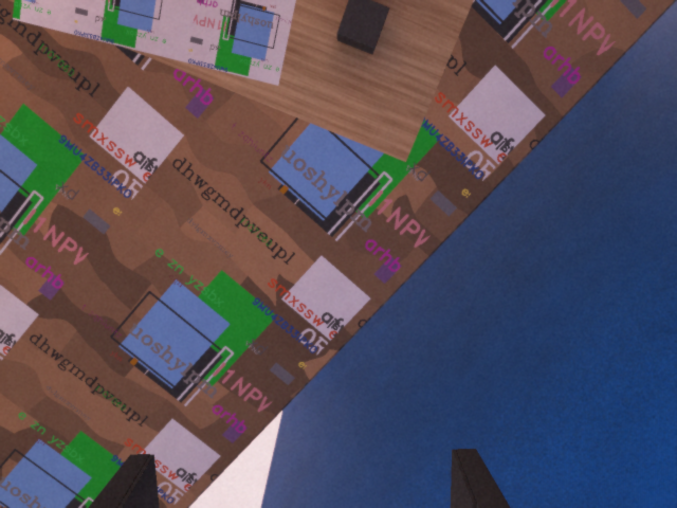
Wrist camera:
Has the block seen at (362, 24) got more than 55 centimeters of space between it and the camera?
no
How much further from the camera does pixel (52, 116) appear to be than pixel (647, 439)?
7.2 centimeters
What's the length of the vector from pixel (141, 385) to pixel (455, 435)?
30.9 centimeters
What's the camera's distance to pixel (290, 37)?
40.7 centimeters
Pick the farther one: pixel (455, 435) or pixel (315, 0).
pixel (455, 435)
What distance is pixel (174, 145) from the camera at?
42.6 centimeters
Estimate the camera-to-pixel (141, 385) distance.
47.2 centimeters
